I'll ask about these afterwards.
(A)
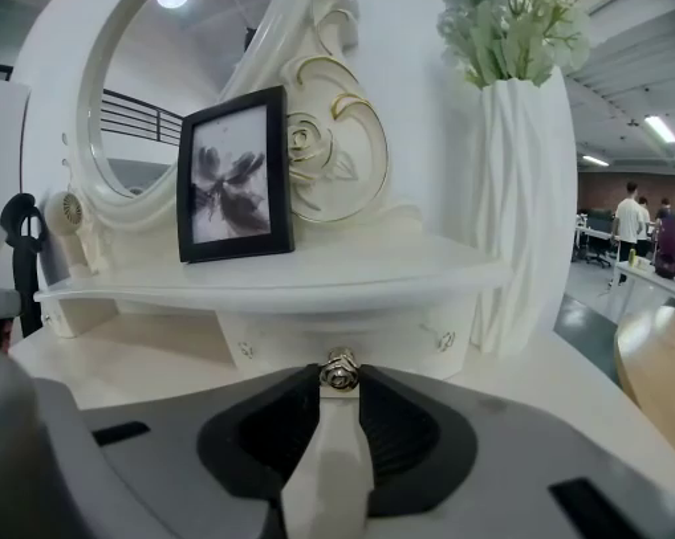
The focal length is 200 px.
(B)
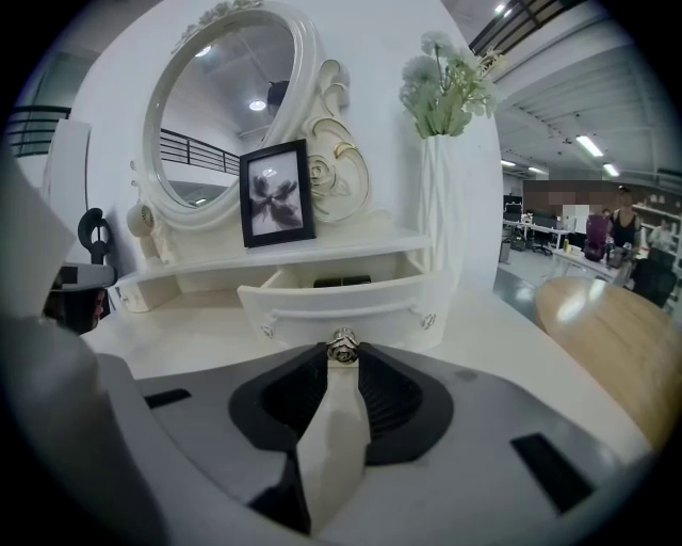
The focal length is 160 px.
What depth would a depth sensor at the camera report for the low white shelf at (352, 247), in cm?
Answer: 15.5 cm
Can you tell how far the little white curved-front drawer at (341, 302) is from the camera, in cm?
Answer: 11.5 cm
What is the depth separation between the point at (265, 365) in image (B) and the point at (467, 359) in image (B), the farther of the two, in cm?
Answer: 4.3 cm
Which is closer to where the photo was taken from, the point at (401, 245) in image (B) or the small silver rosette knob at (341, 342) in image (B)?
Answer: The small silver rosette knob at (341, 342) in image (B)
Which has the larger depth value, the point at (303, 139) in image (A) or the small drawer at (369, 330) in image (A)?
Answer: The point at (303, 139) in image (A)
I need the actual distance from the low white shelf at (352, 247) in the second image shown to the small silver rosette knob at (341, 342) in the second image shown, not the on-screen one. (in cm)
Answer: 8.7 cm
